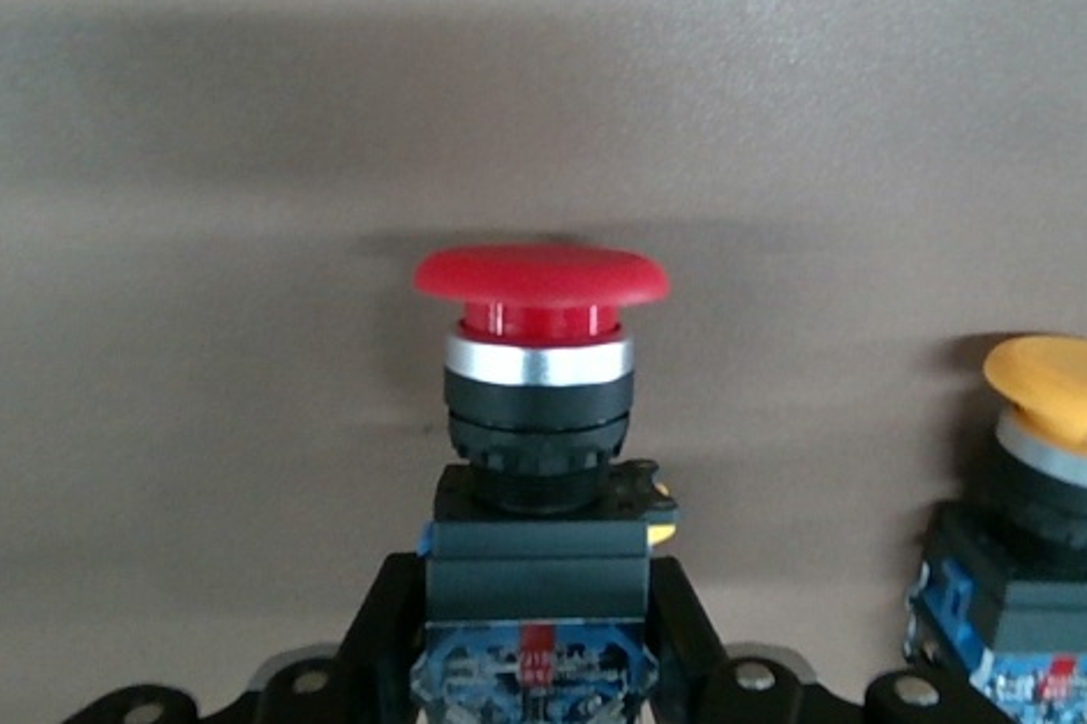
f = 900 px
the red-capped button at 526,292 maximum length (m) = 0.037
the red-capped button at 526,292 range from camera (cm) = 13.3
